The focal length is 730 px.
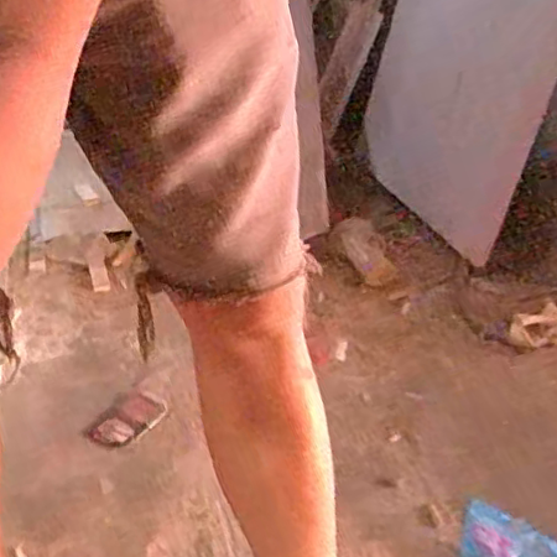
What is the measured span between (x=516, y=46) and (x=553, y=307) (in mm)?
453

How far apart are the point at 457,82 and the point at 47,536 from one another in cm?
108.0

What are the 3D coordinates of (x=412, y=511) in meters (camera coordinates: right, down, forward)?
(0.159, 0.282, 0.951)

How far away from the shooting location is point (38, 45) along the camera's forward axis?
23.5 centimetres

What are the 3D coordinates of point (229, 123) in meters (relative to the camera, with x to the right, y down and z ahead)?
(-0.032, -0.101, 0.465)

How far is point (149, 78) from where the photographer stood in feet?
1.440

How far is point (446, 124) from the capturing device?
4.806 feet

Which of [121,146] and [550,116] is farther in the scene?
[550,116]

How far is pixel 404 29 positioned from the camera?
1589 millimetres

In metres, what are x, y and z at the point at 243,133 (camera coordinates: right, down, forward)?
(-0.024, -0.096, 0.472)

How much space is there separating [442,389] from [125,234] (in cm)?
69.2

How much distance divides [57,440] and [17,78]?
0.862 meters

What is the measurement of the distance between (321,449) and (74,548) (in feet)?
1.430

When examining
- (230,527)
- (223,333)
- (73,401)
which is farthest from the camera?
(73,401)

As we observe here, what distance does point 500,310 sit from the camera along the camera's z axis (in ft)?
4.250

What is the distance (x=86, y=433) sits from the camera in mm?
1030

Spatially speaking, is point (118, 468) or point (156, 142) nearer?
point (156, 142)

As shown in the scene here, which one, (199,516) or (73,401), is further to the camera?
(73,401)

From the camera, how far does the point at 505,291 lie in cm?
132.5

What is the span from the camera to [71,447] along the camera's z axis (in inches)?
39.82

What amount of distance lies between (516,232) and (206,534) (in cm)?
76.9

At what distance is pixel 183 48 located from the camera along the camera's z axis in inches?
16.79

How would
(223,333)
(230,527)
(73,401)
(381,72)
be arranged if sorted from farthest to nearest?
(381,72) → (73,401) → (230,527) → (223,333)
